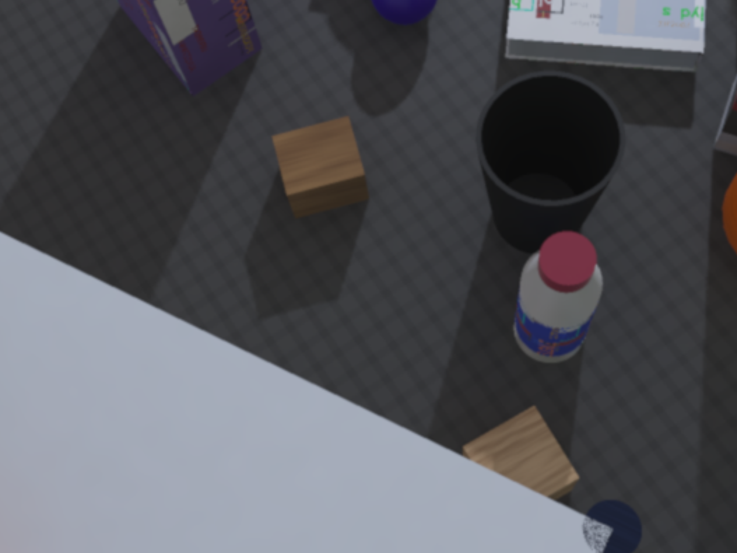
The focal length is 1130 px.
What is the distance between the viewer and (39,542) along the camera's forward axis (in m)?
0.432

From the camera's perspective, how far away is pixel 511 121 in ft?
2.238

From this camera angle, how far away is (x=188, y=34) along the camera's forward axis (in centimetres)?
72.9

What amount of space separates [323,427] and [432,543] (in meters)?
0.061

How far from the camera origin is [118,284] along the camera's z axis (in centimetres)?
74.9

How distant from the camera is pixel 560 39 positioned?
75.4cm

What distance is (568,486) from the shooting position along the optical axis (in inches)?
25.60

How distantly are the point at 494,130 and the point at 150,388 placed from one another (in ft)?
1.002

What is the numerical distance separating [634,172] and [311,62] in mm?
234

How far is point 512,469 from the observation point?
0.642m

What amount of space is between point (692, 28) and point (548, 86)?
0.496 feet

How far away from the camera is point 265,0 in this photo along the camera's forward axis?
2.664 ft

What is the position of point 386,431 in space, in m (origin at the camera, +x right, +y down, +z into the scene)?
(0.007, 0.060, 0.435)

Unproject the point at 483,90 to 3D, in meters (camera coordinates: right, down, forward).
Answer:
(0.078, -0.127, 0.775)

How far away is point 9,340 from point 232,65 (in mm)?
377

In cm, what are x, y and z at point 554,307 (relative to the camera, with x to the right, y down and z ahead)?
(10.1, 1.7, 61.7)

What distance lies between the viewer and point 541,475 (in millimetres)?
640

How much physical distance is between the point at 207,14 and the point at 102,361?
1.111 ft
